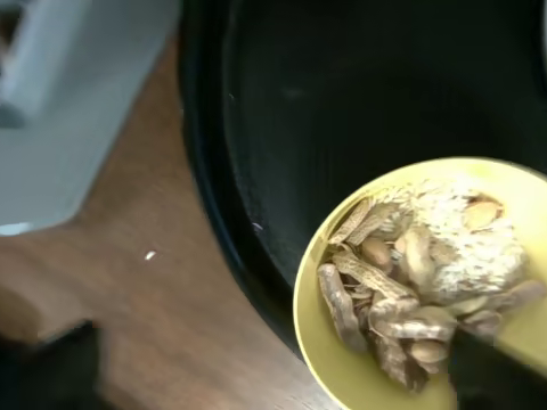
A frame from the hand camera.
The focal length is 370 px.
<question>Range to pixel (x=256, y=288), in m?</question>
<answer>0.191 meters</answer>
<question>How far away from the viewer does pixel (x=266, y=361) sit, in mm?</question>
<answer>218 millimeters</answer>
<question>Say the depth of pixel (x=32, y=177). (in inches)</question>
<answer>6.3 inches</answer>
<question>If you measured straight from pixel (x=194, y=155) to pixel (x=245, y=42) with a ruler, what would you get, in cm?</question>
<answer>6.1 centimeters</answer>
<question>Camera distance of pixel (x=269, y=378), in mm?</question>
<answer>219 millimeters</answer>
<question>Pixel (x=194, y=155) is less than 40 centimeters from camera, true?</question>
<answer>Yes</answer>
